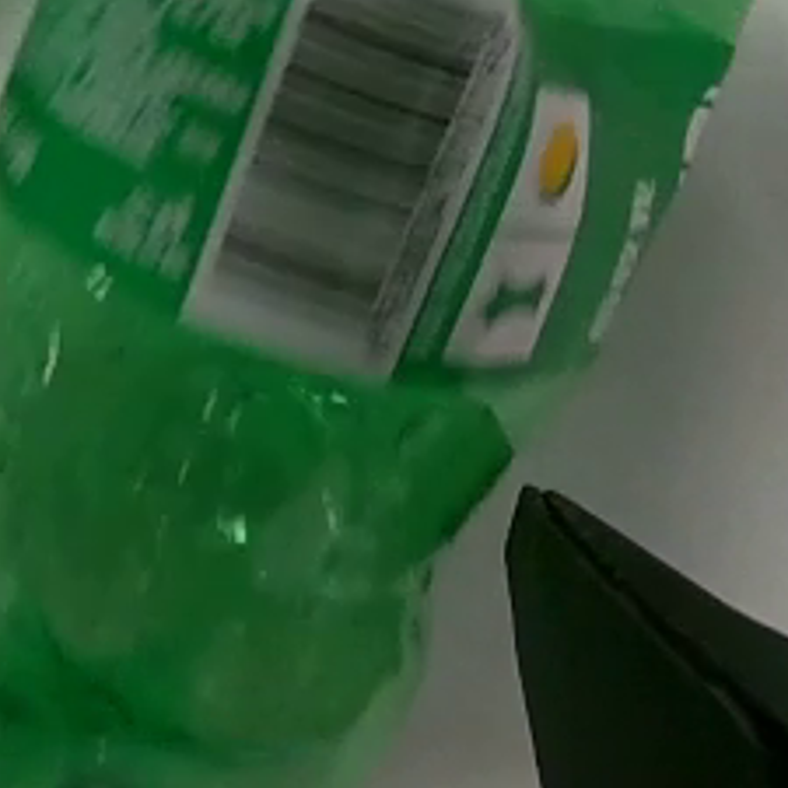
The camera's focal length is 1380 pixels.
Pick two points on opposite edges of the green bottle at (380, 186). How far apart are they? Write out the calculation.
Physical size ≈ 5.4 cm
Edge pixels: (35, 14), (615, 304)
Size in the image = √((615 - 35)² + (304 - 14)²) = 648 px
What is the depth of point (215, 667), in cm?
11.8
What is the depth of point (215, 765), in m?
0.124
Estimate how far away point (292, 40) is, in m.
0.097
